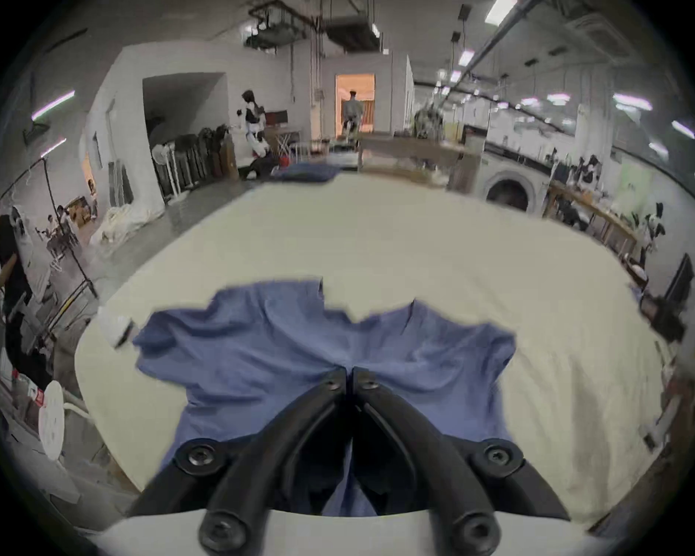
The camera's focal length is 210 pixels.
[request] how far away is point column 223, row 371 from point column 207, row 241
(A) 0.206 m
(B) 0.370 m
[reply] B
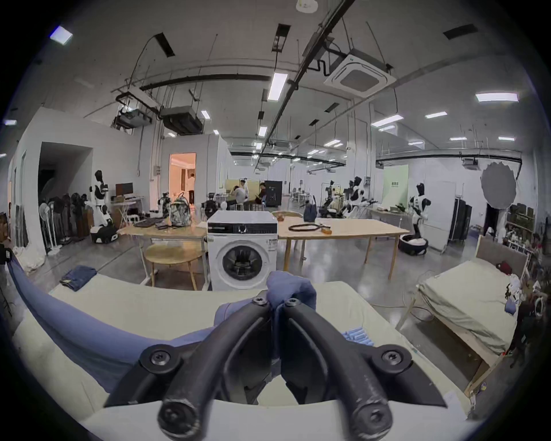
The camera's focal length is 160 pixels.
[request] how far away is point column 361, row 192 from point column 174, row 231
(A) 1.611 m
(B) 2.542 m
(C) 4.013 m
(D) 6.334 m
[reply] C
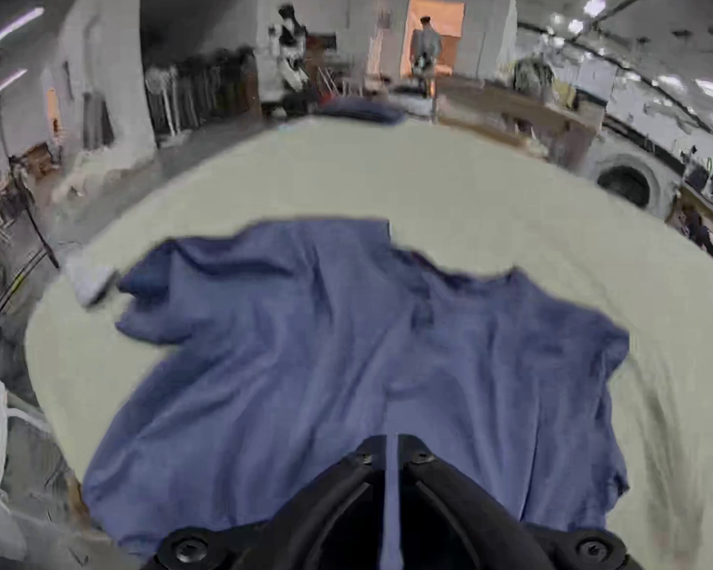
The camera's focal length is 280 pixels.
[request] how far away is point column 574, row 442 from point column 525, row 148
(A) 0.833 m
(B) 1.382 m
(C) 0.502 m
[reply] A
